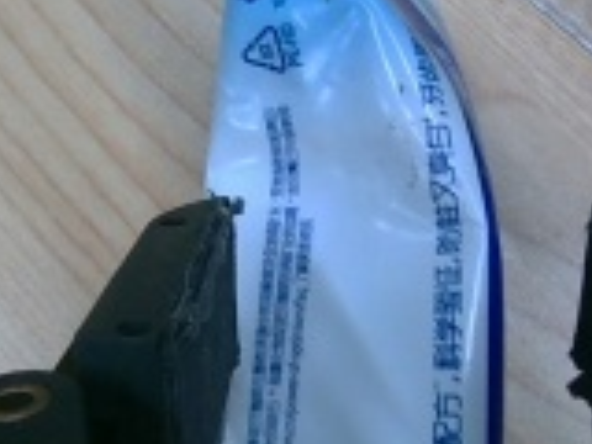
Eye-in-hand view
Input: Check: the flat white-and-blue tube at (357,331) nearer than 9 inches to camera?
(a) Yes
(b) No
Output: a
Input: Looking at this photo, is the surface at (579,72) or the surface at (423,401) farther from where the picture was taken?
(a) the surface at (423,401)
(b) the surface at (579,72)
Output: b
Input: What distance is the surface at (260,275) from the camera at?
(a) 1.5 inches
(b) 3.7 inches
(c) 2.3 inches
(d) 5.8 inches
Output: b
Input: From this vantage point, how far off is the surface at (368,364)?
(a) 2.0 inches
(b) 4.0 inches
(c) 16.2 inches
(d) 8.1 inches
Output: b
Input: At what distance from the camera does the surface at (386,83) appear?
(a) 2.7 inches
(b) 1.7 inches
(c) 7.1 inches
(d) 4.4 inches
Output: d
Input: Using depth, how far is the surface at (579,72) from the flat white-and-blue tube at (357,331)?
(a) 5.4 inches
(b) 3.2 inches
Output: b
